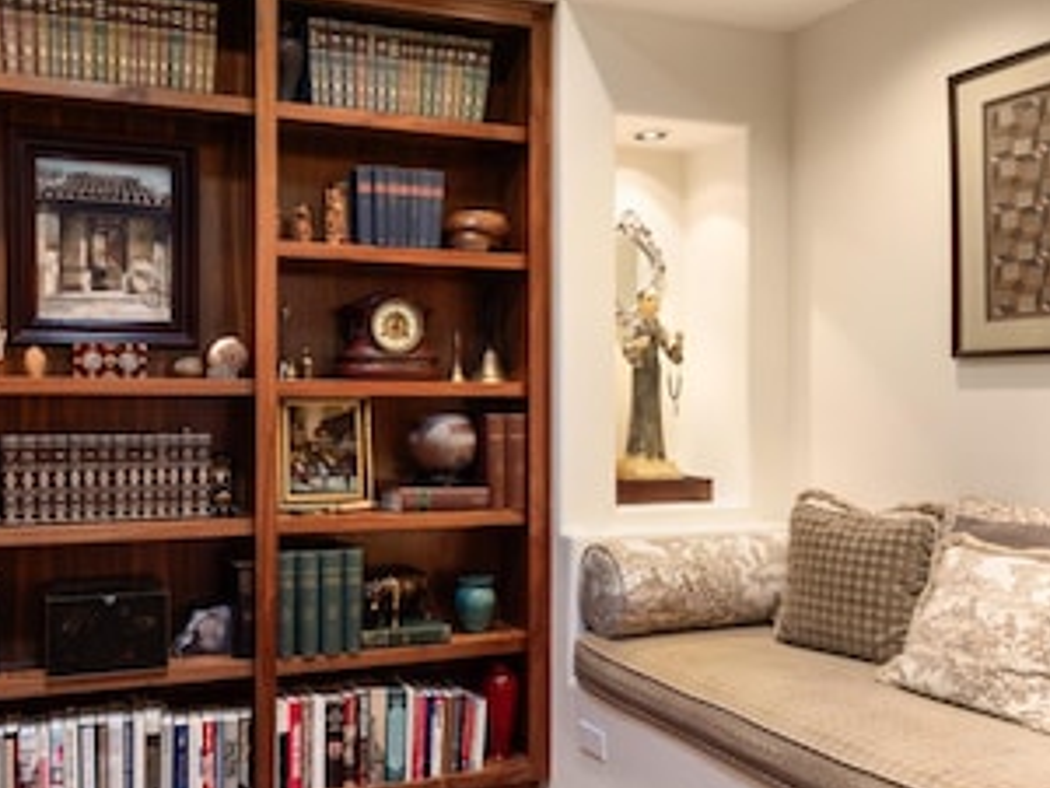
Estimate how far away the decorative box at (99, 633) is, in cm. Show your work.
Edge pixels: (42, 626), (170, 626)
Physical size ≈ 32.4 cm
Size in the image = 170 - 42 = 128 px
Focal length ≈ 1010 px
Distance from the camera = focal length × physical size / size in the image = 1010 × 32.4 / 128 = 255.7 cm
